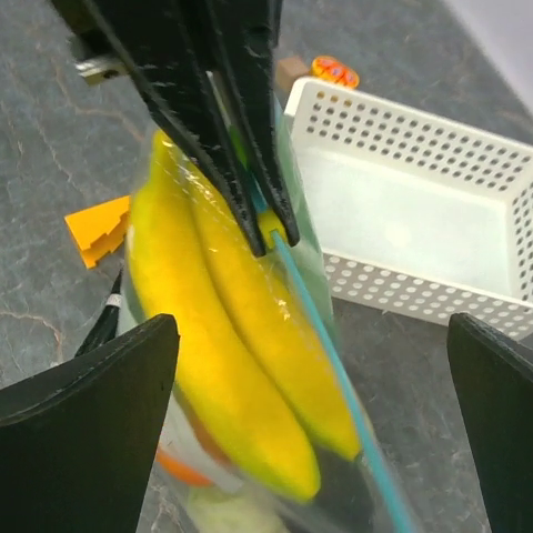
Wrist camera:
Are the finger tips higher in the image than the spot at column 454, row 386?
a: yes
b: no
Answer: a
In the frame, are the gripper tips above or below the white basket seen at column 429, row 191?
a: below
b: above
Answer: a
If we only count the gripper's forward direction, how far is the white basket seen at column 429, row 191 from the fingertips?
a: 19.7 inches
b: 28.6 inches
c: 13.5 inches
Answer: c
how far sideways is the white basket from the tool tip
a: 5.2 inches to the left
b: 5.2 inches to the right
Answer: b
